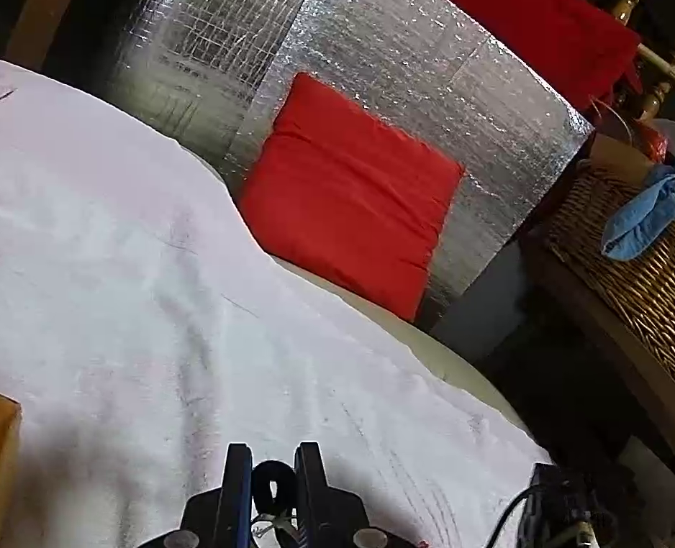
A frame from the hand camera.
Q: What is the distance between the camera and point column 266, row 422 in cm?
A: 32.6 centimeters
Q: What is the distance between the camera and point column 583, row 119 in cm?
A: 89.0 centimeters
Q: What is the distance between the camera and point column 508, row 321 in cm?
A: 117.5 centimeters
